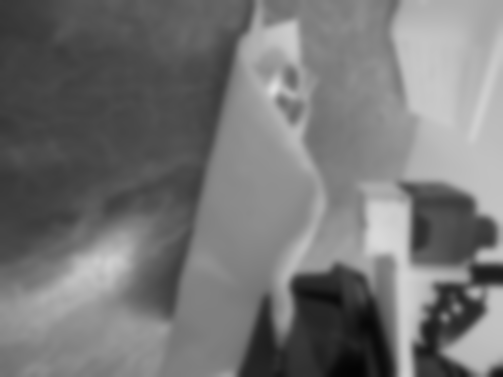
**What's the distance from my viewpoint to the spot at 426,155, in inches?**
19.6 in

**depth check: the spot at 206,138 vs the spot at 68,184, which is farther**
the spot at 206,138

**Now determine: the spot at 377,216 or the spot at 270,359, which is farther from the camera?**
the spot at 377,216

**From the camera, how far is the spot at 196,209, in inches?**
5.2 in

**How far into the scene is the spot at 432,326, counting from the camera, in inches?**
4.3 in

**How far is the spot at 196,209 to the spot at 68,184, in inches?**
2.3 in

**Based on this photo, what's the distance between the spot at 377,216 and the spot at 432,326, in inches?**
3.1 in

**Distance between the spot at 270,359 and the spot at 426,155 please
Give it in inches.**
25.0 in

